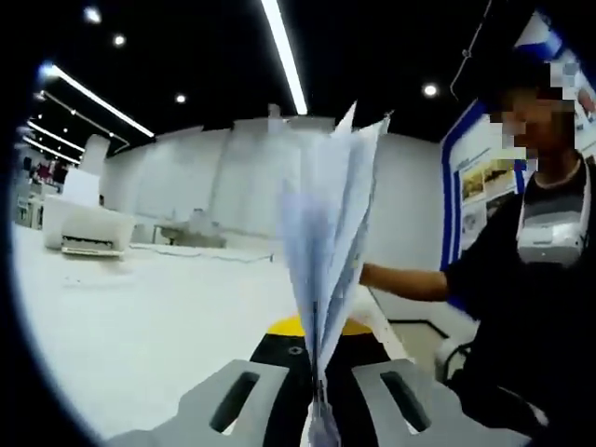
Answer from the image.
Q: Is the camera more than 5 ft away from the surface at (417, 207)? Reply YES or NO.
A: YES
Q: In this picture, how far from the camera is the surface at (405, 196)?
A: 7.4 ft, roughly.
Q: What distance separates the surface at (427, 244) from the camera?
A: Approximately 6.9 ft.
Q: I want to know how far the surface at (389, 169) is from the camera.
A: Around 7.7 ft.
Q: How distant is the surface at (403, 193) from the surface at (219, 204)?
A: 8.3 ft
